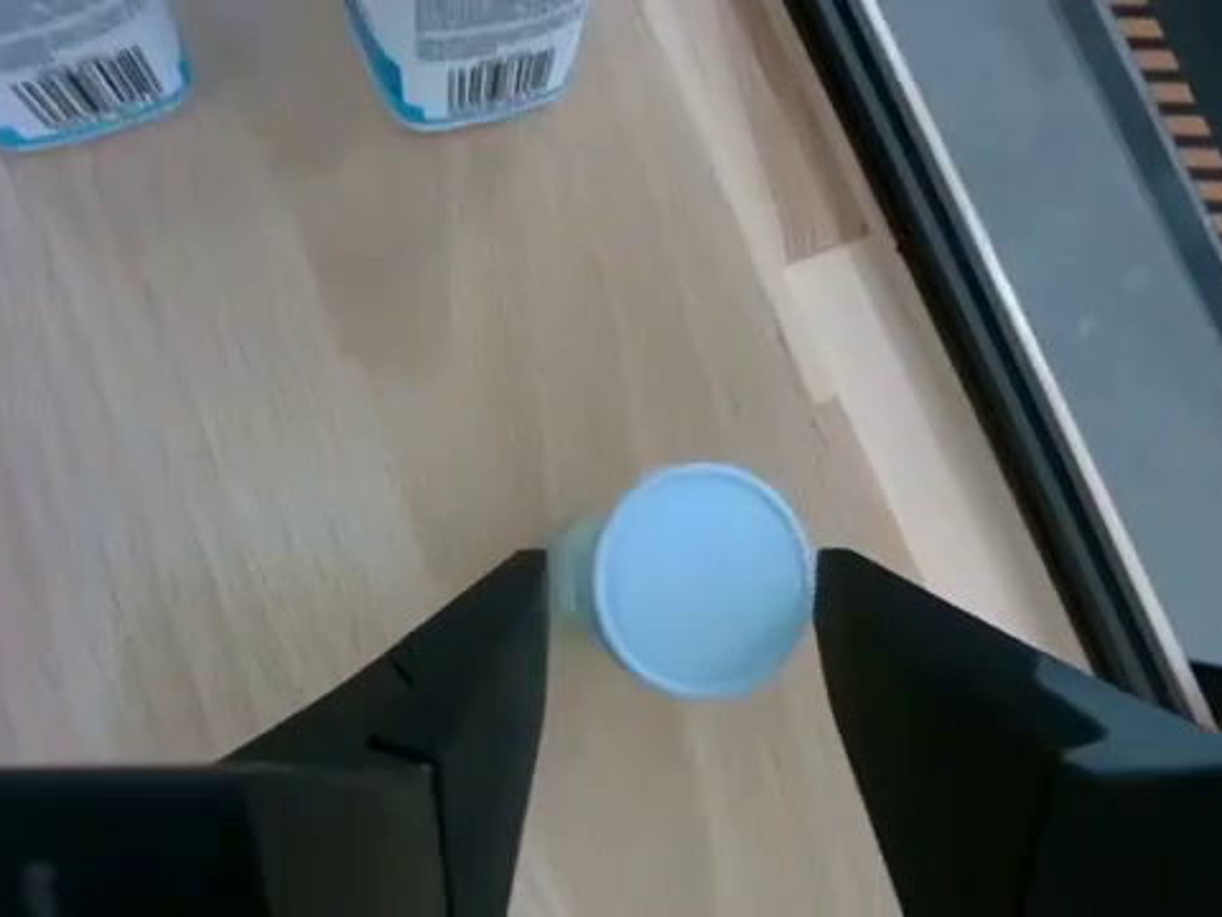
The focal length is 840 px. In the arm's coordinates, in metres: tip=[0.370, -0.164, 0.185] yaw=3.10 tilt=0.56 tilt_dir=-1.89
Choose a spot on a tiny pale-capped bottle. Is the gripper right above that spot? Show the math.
Tiny pale-capped bottle: pixel (701, 574)
Going straight down, the gripper lands at: (705, 596)
Gap right in the image ≈ -0.003 m
Gap up in the image ≈ 0.003 m
Image right, in the arm's axes = (cos(yaw), sin(yaw)) = (cos(3.10), sin(3.10)) = (-0.999, 0.042)
Image up, in the arm's axes = (-sin(yaw), cos(yaw)) = (-0.042, -0.999)
Move = gap right × image right + gap up × image up = -0.003 × (-0.999, 0.042) + 0.003 × (-0.042, -0.999) = (0.003, -0.003) m
Target = tip + move = (0.370, -0.164) + (0.003, -0.003) = (0.373, -0.167) m
Length of the move = √(0.003² + (-0.003)²) = 0.004 m
Lined up (within 0.02 m)? 0.004 < 0.02, so yes
